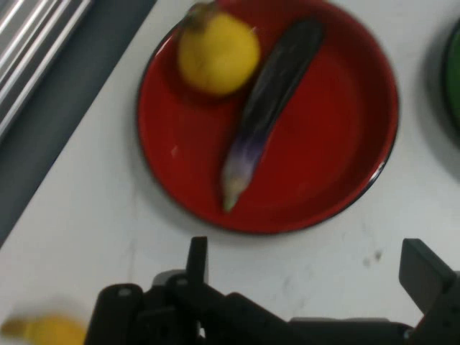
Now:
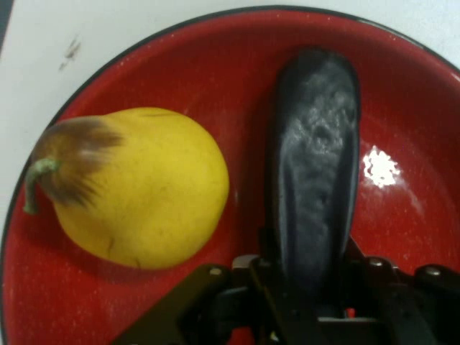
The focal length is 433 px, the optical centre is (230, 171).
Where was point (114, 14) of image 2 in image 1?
out of view
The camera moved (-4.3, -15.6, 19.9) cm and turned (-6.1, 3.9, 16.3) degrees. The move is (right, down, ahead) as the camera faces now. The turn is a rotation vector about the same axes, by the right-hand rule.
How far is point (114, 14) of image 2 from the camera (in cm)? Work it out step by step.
Match in image 1: out of view, so can't triangulate
Estimated depth ≈ 24.7 cm
